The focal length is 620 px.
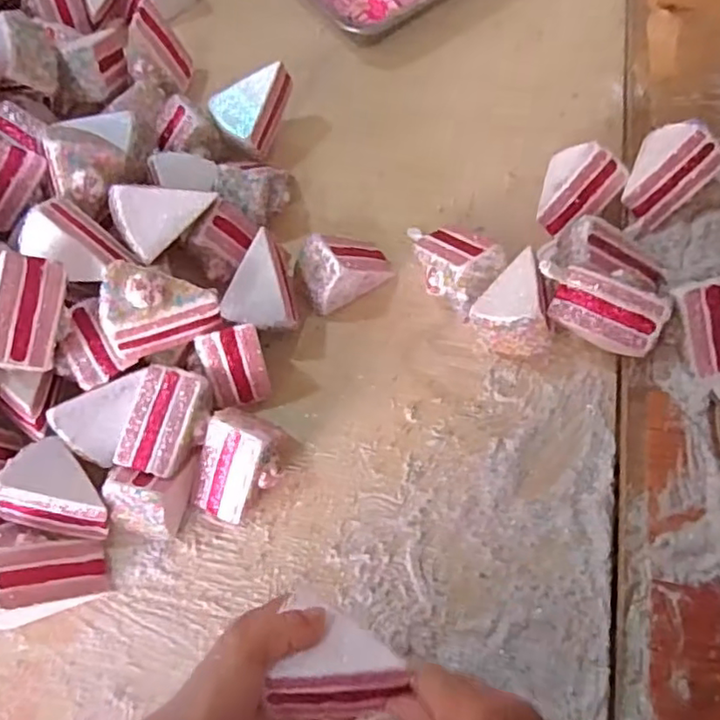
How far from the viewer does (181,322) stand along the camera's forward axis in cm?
51.4

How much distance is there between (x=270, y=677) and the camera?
36.0 cm

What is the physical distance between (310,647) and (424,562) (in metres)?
0.18

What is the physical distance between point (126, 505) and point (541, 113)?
0.63 metres

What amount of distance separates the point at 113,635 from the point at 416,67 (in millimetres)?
714

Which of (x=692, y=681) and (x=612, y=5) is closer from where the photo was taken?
(x=692, y=681)

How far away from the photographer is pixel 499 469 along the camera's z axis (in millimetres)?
564

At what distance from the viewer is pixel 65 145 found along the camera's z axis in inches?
21.95

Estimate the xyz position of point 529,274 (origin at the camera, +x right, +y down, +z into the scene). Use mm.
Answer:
(151, -76, 573)

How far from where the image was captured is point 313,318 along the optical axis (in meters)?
0.63

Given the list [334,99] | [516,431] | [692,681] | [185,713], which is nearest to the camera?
[185,713]

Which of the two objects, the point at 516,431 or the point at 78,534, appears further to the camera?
the point at 516,431

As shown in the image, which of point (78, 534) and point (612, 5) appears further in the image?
point (612, 5)

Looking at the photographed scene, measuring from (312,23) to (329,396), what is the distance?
1.697 feet

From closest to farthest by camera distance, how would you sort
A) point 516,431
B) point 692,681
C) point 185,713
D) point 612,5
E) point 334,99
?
point 185,713 < point 692,681 < point 516,431 < point 334,99 < point 612,5

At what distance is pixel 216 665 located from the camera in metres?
0.35

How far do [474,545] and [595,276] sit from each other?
0.840 feet

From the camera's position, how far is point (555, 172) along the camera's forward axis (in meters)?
0.66

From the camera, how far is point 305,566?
1.727 ft

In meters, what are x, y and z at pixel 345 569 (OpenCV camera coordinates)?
(-0.013, 0.180, 0.526)

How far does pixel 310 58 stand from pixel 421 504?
1.878 ft

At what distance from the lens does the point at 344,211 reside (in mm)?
688

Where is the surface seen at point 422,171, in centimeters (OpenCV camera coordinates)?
(7.1, -21.3, 72.9)
